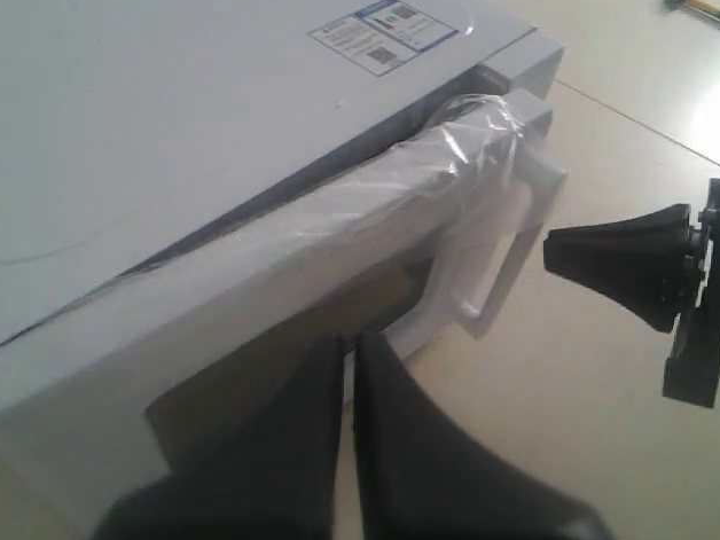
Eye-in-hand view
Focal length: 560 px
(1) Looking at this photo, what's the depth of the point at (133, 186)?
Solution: 289 millimetres
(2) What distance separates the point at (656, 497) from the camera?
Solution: 474 millimetres
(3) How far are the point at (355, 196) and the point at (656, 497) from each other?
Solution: 374 millimetres
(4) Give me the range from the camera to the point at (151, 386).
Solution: 259 millimetres
